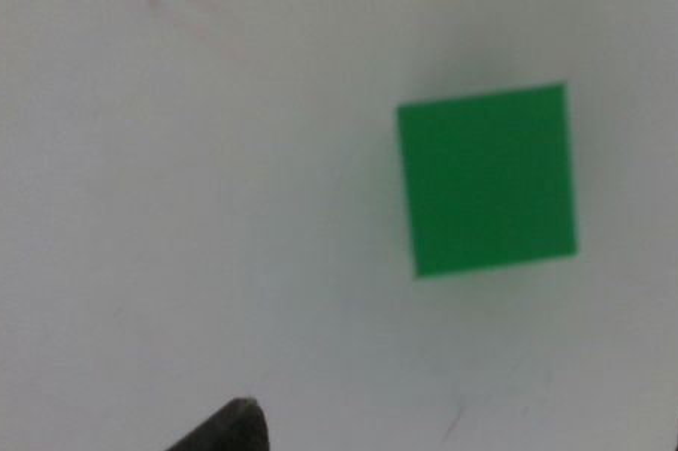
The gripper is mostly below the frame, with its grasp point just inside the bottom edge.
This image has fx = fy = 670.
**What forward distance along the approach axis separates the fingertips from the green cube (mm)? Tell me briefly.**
About 94 mm.

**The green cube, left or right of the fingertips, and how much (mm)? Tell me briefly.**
Probably 7 mm right.

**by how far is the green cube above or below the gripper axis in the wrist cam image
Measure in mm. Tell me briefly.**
That's 27 mm up, gripper frame.

